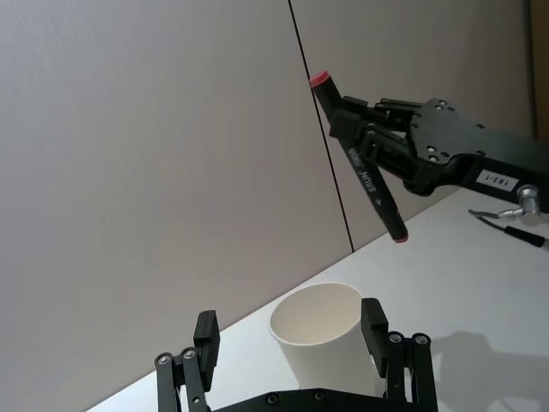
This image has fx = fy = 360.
Give an estimate of the distance between the surface at (251, 146) and the surface at (34, 50). No need to be exact. Tell me briefly. Around 0.27 m, point to point.
What's the camera depth reading for the surface at (100, 388)? No need to be exact. Tell me briefly. About 0.45 m.
Please tell me the depth of the surface at (370, 94) as seen from the camera. No need to be exact. Answer in a sentence. The camera is 0.59 m from the surface at (370, 94).
Does the surface at (339, 404) lie farther from the camera than the surface at (34, 50)? Return a boolean. false
The surface at (339, 404) from the surface at (31, 85), distance? No need to be exact. Answer in a sentence. I'd say 0.42 m.
Work out how far the surface at (251, 146) is from the camera's viewpoint. No need to be exact. Tell me briefly. 0.51 m, roughly.
I'd like to know which is nearer the camera: the surface at (31, 85) or the surface at (433, 32). Tell me briefly. The surface at (31, 85), I think.
